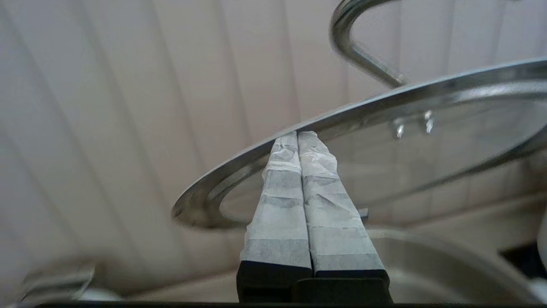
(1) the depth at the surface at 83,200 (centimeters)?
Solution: 40.8
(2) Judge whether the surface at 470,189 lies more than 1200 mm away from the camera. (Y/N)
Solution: N
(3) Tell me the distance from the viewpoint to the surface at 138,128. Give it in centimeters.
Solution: 37.7
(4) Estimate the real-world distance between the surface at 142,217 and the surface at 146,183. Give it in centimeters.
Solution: 6.3
